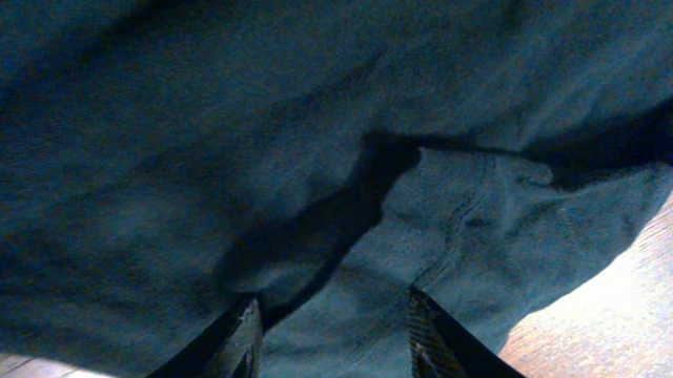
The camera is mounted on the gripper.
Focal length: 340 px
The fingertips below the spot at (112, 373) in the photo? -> Nope.
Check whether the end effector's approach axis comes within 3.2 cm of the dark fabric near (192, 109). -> nope
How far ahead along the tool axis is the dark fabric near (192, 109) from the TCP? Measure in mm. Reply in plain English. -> Projected onto the approach axis, the distance from the fingertips to the dark fabric near (192, 109) comes to 7 mm.
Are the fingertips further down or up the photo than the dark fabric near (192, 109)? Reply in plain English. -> In the photo, the fingertips appear further down.
